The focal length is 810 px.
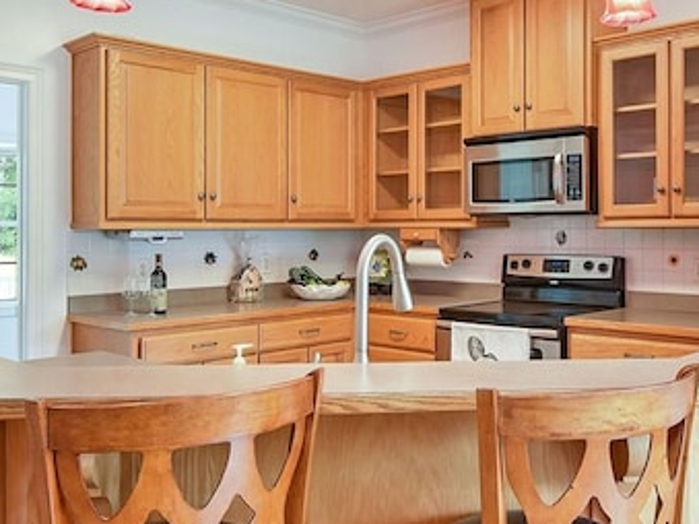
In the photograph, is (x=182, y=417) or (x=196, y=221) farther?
(x=196, y=221)

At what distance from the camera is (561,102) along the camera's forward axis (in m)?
3.76

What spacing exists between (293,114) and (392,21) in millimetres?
1012

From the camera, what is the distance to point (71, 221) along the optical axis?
385 cm

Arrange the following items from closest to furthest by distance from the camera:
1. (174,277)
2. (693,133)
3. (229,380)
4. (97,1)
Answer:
(229,380) < (97,1) < (693,133) < (174,277)

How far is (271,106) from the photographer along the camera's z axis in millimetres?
4263

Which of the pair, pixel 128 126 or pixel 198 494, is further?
pixel 128 126

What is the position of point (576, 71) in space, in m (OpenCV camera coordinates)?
(1.06, -0.89, 3.70)

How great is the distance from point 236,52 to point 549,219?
1941 mm

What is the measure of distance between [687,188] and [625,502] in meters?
2.51

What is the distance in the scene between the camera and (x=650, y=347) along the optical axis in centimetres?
328

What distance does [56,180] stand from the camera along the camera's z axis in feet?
12.4

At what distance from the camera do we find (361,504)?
157cm

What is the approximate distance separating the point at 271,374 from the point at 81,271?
2.65 metres

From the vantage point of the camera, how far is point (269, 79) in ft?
13.9

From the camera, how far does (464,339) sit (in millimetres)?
3834

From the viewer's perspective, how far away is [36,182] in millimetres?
3706

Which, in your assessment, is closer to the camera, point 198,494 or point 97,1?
point 198,494

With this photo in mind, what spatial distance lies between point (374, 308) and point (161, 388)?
3085 mm

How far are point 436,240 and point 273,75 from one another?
128cm

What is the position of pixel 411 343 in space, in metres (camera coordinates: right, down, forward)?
(0.32, 0.42, 4.21)

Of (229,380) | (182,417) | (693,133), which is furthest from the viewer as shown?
(693,133)

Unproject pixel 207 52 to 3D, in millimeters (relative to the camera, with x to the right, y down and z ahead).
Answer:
(-727, -1075, 4098)
